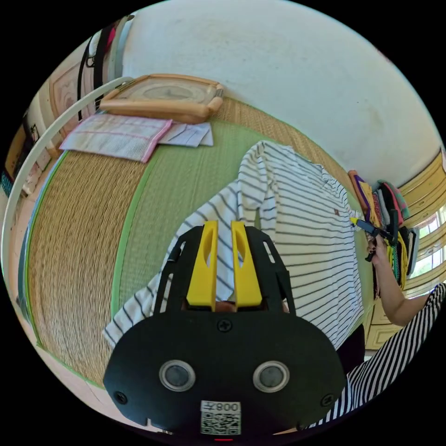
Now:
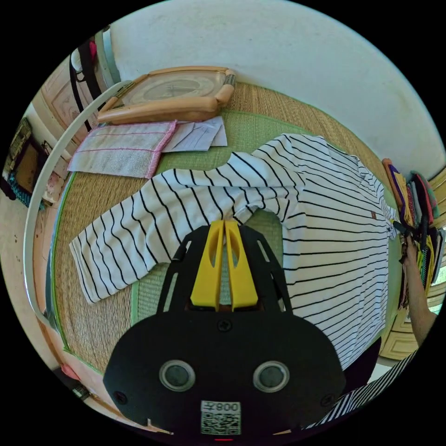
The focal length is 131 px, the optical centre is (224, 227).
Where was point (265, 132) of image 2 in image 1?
[244, 139]
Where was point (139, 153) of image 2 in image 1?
[137, 139]
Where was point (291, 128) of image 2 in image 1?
[265, 139]
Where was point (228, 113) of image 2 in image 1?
[214, 121]
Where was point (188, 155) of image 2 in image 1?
[180, 149]
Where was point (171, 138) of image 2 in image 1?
[166, 133]
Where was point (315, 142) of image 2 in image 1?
[285, 150]
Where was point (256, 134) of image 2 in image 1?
[236, 141]
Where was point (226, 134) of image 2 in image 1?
[212, 137]
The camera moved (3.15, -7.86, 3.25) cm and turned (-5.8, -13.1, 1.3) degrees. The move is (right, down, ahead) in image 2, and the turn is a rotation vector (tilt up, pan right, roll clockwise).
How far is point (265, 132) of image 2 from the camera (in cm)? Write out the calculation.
In image 1: (244, 139)
Lens distortion: too large to triangulate
Depth by eye ~ 33.9 cm
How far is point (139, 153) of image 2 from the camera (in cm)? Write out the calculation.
In image 1: (137, 139)
Lens distortion: too large to triangulate
Depth by eye ~ 25.5 cm
